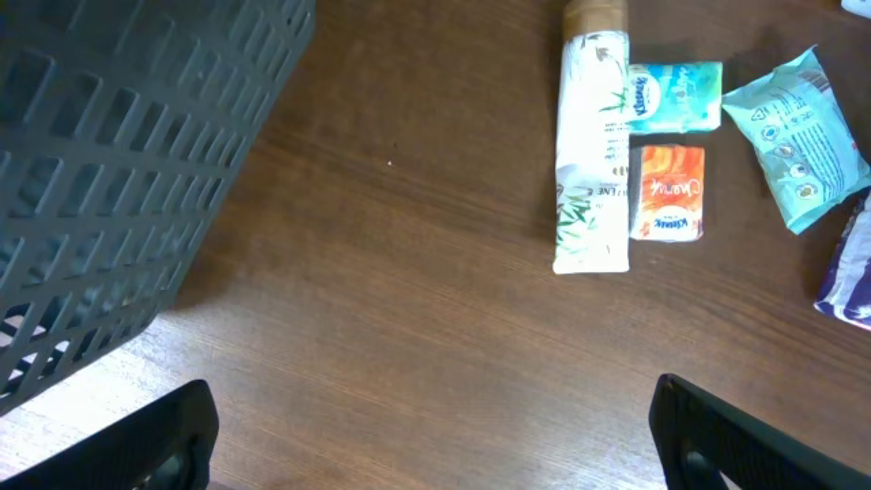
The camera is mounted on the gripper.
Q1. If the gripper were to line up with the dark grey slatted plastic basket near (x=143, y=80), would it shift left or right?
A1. left

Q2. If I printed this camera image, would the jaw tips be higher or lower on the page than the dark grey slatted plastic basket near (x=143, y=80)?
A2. lower

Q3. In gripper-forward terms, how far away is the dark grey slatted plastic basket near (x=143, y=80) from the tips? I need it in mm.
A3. 140

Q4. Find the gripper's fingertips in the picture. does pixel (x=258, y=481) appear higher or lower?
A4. lower

